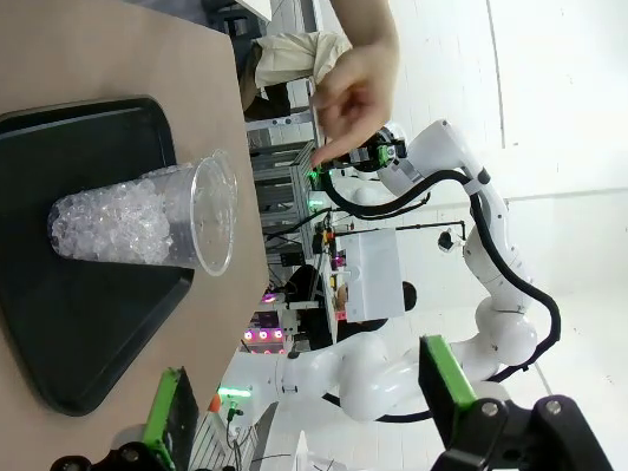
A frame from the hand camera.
The spot at pixel [451, 396] is how far from the camera, in m? Number only. 0.11
The spot at pixel [616, 31] is how far from the camera, in m? Number only. 3.04
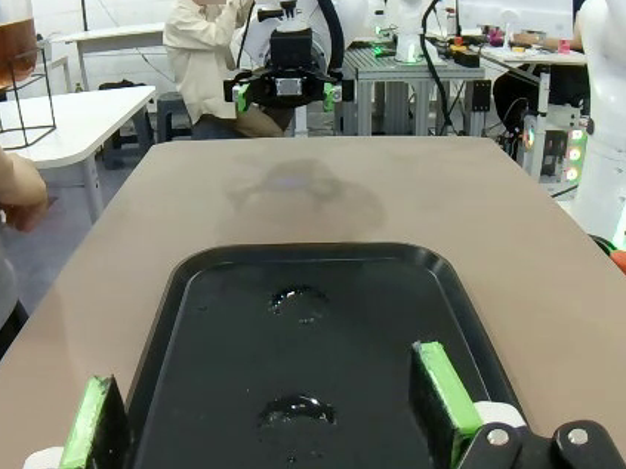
The spot at pixel [358, 280] is how far from the camera, in m? Number only. 0.51
The spot at pixel [332, 160] is how far from the camera, in m? Number only. 0.80
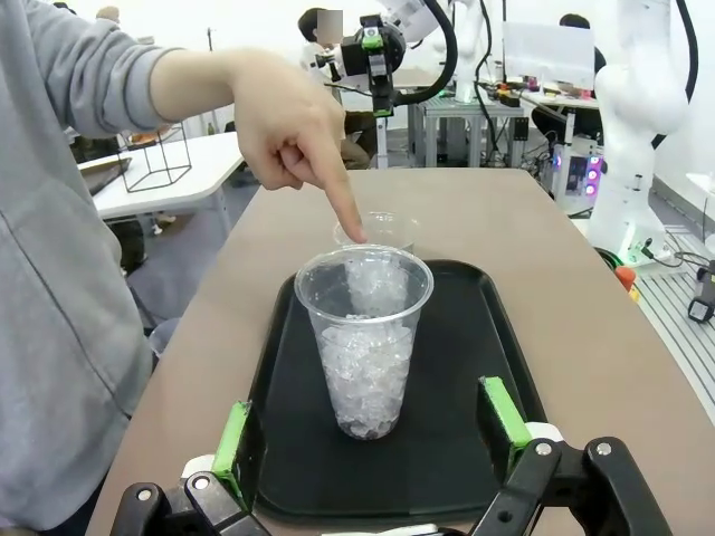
The spot at pixel [78, 323] is how far from the camera, in m? Number only. 0.33
The spot at pixel [546, 95] is how far from the camera, in m? Number only. 2.05
